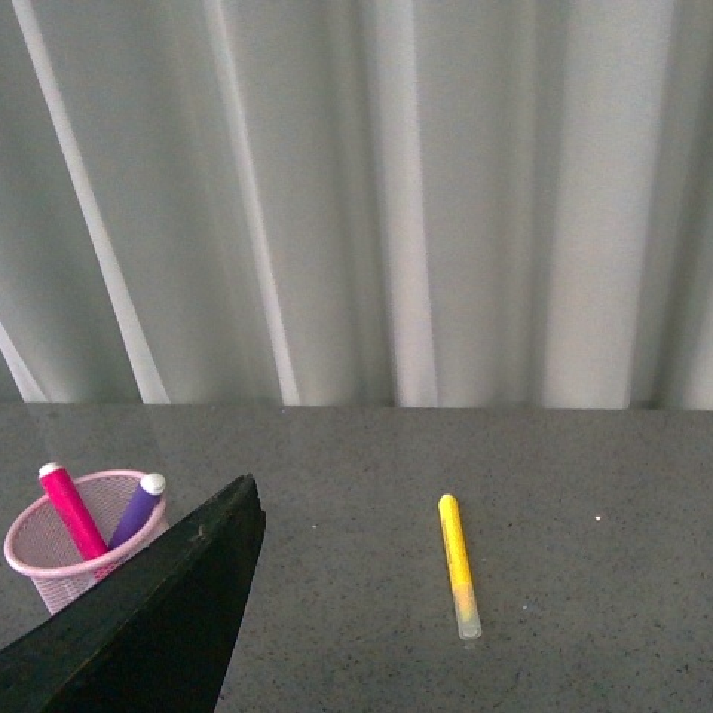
**Checking alignment with the pink pen at (x=54, y=479): does the arm go left or right? Tell me briefly.**
Confirmed: left.

**distance gripper fingertips→the purple pen at (x=150, y=489)? No need to be exact. Tell me briefly.**
33 cm.

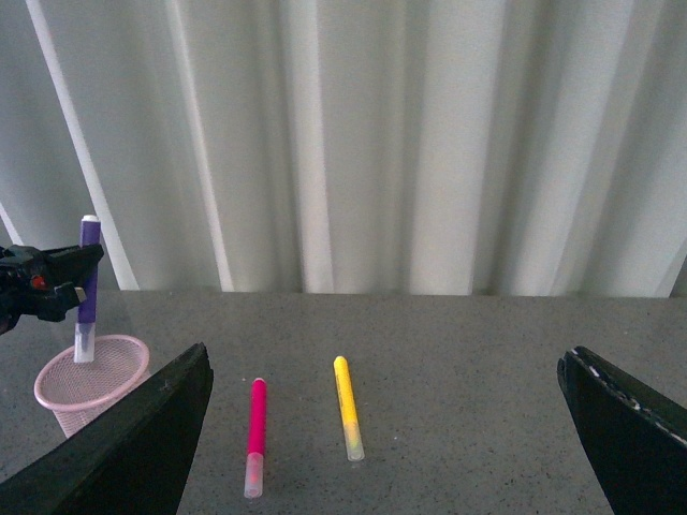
**Checking alignment with the purple pen at (x=84, y=338): does the arm go left or right? Tell me briefly.**
Confirmed: left.

**distance gripper fingertips→the pink pen at (x=259, y=396)? No need to be exact. Tell me briefly.**
39 cm.

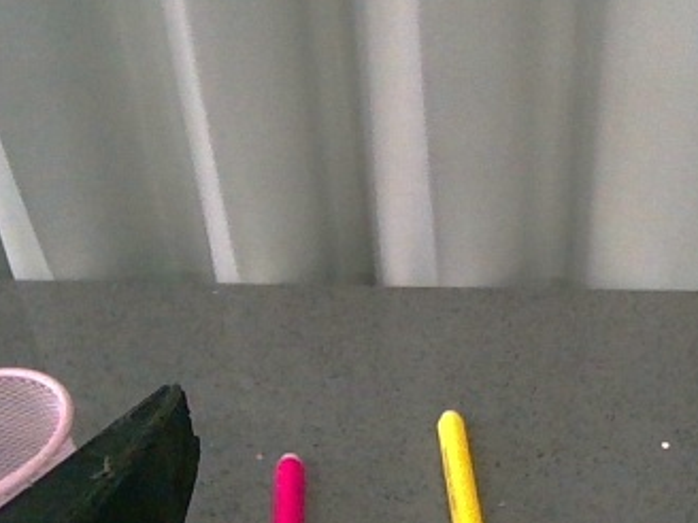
**Checking alignment with the pink pen: does the arm go left or right? Tell me briefly.**
Confirmed: left.

